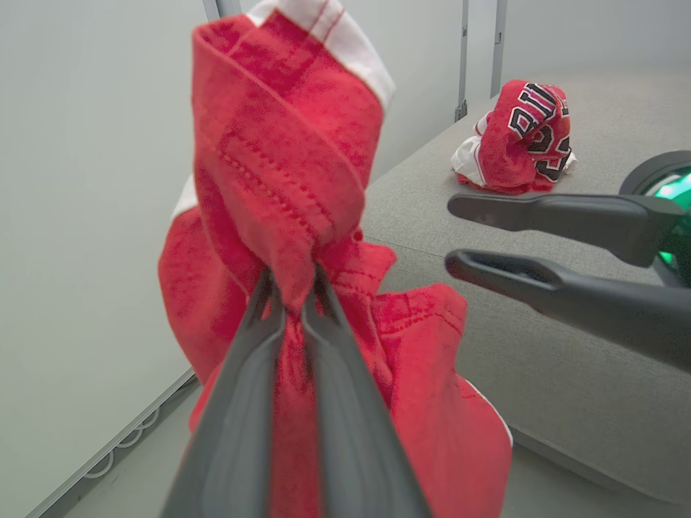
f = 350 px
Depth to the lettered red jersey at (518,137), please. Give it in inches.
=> Its depth is about 16.9 inches.
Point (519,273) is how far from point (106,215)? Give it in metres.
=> Around 0.559 metres.
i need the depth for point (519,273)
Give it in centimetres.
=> Close to 12.2 centimetres.
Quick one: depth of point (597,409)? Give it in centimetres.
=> The camera is 40.2 centimetres from point (597,409).
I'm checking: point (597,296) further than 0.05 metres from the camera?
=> yes
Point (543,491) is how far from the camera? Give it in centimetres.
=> Around 53.8 centimetres.
